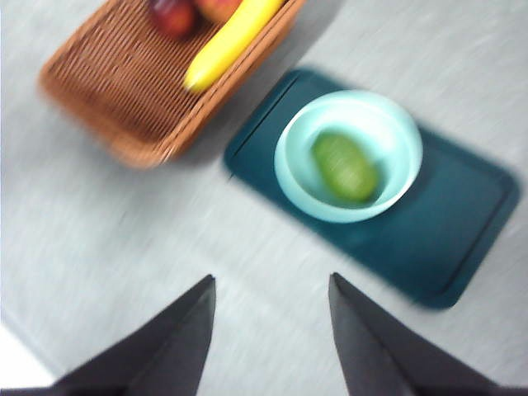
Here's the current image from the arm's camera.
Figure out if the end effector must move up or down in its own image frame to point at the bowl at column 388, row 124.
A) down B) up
B) up
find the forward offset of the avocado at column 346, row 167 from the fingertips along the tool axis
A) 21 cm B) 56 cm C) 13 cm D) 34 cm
A) 21 cm
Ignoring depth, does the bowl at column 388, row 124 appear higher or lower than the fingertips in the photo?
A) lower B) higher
B) higher
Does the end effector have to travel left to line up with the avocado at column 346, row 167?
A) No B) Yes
A) No
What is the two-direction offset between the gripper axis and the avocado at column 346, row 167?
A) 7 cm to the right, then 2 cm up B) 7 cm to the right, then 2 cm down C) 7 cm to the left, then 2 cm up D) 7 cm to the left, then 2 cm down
B) 7 cm to the right, then 2 cm down
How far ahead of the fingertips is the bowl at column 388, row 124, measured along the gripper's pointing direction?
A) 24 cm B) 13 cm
A) 24 cm
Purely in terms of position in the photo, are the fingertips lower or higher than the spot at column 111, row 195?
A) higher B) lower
B) lower
